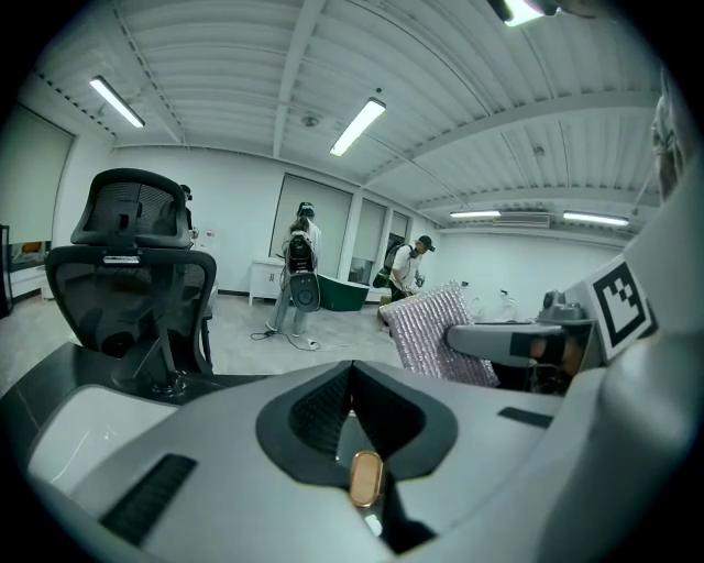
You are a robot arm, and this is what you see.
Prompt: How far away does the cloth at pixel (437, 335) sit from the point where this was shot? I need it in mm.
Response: 146 mm.

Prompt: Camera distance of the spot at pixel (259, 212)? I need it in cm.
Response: 267.1 cm.

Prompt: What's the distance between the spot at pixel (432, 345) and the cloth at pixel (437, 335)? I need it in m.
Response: 0.011 m.

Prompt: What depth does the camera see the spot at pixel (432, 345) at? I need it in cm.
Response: 14.4 cm.

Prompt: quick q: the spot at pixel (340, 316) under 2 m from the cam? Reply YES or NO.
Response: NO.

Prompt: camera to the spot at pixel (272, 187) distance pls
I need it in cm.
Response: 268.1 cm.

